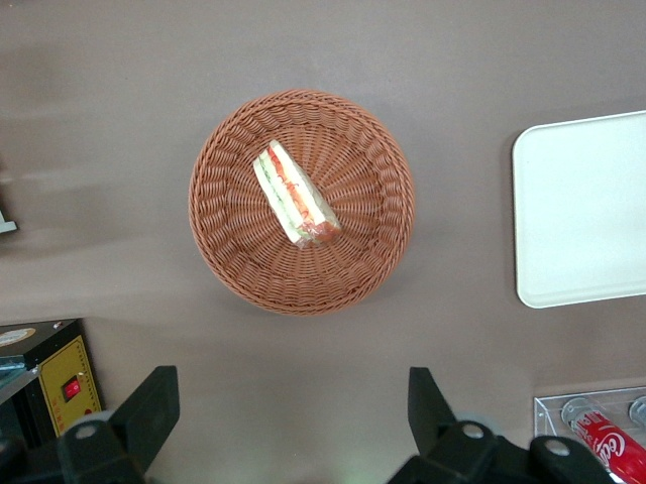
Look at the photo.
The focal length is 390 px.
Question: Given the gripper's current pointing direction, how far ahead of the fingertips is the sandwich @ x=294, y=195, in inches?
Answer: Along where the gripper points, the separation between its tips and the sandwich @ x=294, y=195 is 12.1 inches.

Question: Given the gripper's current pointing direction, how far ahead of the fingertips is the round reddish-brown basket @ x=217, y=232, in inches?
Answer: Along where the gripper points, the separation between its tips and the round reddish-brown basket @ x=217, y=232 is 15.1 inches.

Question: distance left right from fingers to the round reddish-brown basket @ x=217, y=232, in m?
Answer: Laterally, the round reddish-brown basket @ x=217, y=232 lies away from the gripper tips by 0.135 metres left.

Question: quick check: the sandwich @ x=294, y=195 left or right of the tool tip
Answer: Aligning the TCP with the sandwich @ x=294, y=195 requires a shift to the left.

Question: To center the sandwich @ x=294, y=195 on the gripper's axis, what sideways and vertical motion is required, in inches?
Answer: In the tool frame, pointing the fingers straight at the sandwich @ x=294, y=195 calls for a shift of 0.9 inches left and 2.5 inches up.

